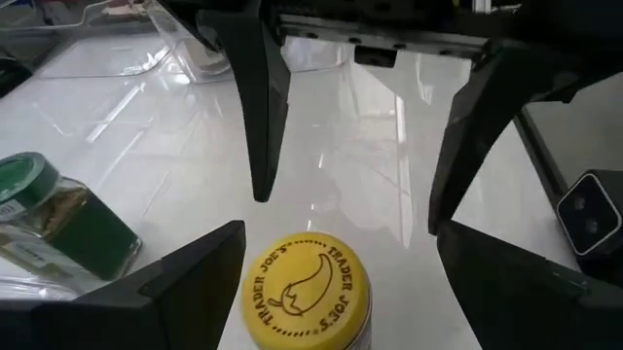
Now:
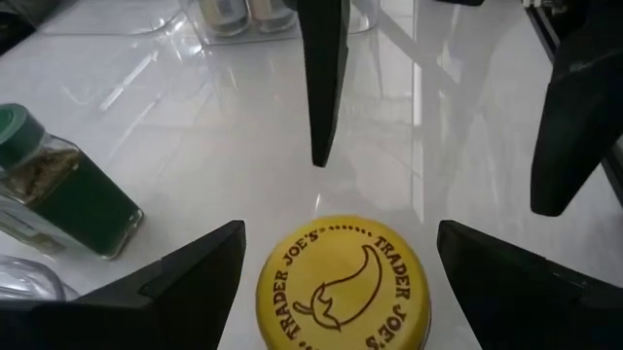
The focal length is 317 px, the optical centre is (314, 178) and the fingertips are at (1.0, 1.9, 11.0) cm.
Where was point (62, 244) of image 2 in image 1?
[70, 273]
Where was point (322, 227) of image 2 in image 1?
[290, 241]
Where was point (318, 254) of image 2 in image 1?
[286, 262]
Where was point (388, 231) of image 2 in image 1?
[339, 243]
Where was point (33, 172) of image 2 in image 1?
[48, 210]
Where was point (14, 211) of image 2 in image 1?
[30, 245]
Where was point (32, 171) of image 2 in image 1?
[47, 209]
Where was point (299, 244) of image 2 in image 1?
[272, 256]
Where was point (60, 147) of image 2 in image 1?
[71, 186]
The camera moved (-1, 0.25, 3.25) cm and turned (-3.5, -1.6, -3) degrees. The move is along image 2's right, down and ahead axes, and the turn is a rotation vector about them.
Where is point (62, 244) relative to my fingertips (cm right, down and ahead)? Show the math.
In image 1: (70, 273)
Lens distortion: small
Without the rotation = (70, 273) rotated by (3.5, 1.6, 3) degrees = (83, 238)
Disparity in x = 83 − 62 = 21 px
Pixels from centre = 83 − 314 = -231 px
Depth = (focal length × move right − pixels from centre × move ahead) / disparity = (317 × (-1) − (-231) × 3.25) / 21 = (-317 − (-750.75)) / 21 = 433.75 / 21 = 20.7 cm
Right of the camera ≈ -16.7 cm
Down from the camera ≈ 4.4 cm
From the fingertips = (right, down, depth) − fingertips = (-16.7, 4.4, 20.7) − (1.0, 1.9, 11.0) = (-17.7, 2.5, 9.7) cm
Between the fingers? no
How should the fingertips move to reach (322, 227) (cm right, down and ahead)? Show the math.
In image 1: (290, 241)
Lens distortion: small
Without the rotation = (290, 241) rotated by (3.5, 1.6, 3) degrees = (296, 220)
Disparity in x = 296 − 322 = -26 px
Pixels from centre = 296 − 314 = -18 px
Depth = (focal length × move right − pixels from centre × move ahead) / disparity = (317 × (-1) − (-18) × 3.25) / (-26) = (-317 − (-58.5)) / (-26) = -258.5 / (-26) = 9.9 cm
Right of the camera = (x − centre x) × depth / focal length = (322 − 314) × 9.9 / 317 = 0.2 cm
Down from the camera = (y − centre y) × depth / focal length = (227 − 178) × 9.9 / 317 = 1.5 cm
From the fingertips = (right, down, depth) − fingertips = (0.2, 1.5, 9.9) − (1.0, 1.9, 11.0) = (-0.8, -0.4, -1.1) cm
Between the fingers? yes
